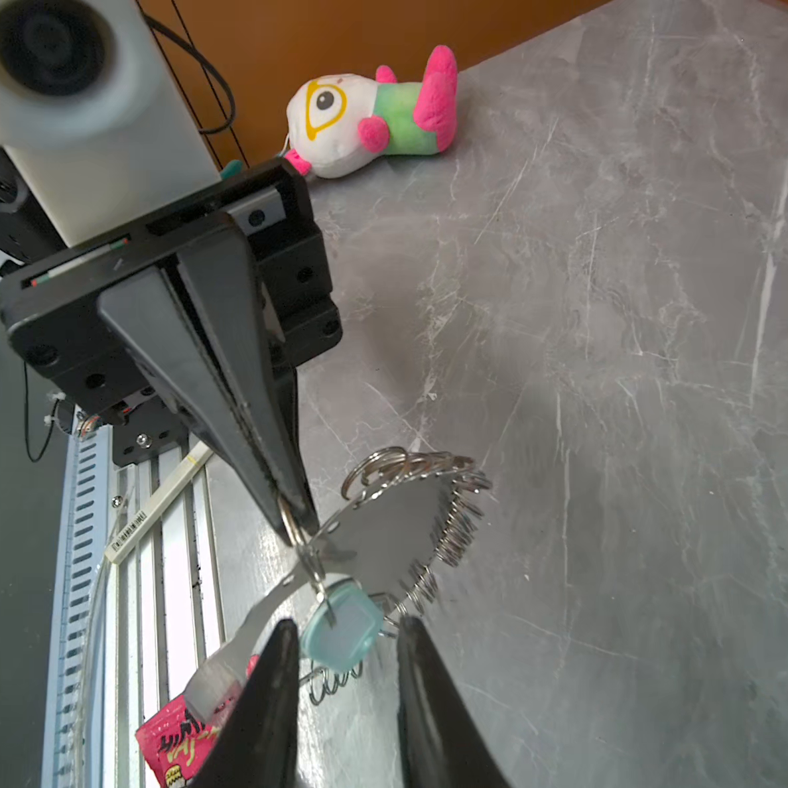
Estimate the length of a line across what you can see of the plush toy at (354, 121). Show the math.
Real size ≈ 17.7 cm
Edge pixels: (288, 139), (455, 95)
Size in pixels = √((455 - 288)² + (139 - 95)²) = 173 px
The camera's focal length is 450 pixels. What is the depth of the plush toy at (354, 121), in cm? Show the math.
Distance from the camera = focal length · real size / size in pixels = 450 · 17.7 / 173 = 46.0 cm
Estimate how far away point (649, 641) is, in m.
0.246
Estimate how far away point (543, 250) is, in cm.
39.8
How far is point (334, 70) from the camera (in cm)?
59.1
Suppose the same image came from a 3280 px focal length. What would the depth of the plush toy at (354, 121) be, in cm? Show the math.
Distance from the camera = focal length · real size / size in pixels = 3280 · 17.7 / 173 = 335.6 cm
